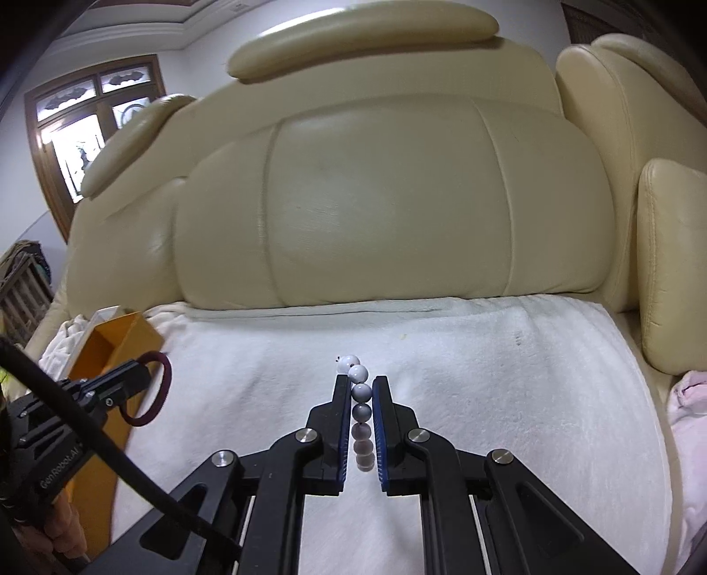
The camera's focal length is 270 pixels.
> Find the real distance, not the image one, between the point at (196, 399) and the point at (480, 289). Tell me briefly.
~338 mm
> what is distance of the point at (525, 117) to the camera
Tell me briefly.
239 mm.
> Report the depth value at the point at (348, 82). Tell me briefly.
315 mm from the camera.
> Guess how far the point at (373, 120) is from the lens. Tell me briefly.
That's 267 mm.
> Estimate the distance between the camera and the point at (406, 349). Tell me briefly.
It's about 256 mm away.
